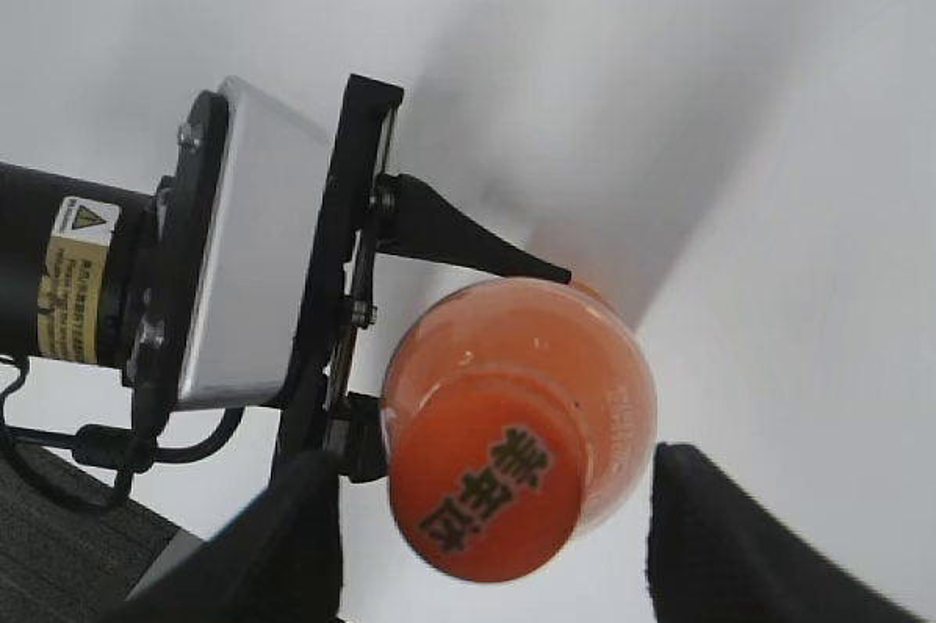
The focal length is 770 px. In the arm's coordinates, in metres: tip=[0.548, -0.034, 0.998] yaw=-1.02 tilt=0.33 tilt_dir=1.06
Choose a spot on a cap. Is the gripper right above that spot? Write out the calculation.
Cap: pixel (498, 484)
Spot straight below the gripper: (497, 508)
Gap right in the picture ≈ 0.001 m
Gap up in the picture ≈ 0.008 m
Picture right, in the arm's axes = (cos(yaw), sin(yaw)) = (cos(-1.02), sin(-1.02)) = (0.523, -0.852)
Picture up, in the arm's axes = (-sin(yaw), cos(yaw)) = (0.852, 0.523)
Move = gap right * picture right + gap up * picture up = 0.001 * (0.523, -0.852) + 0.008 * (0.852, 0.523) = (0.007, 0.003) m
Goal = tip + move = (0.548, -0.034) + (0.007, 0.003) = (0.555, -0.031) m
Length of the move = sqrt(0.007^2 + 0.003^2) = 0.008 m
Lined up (within 0.02 m)? 0.008 < 0.02, so yes
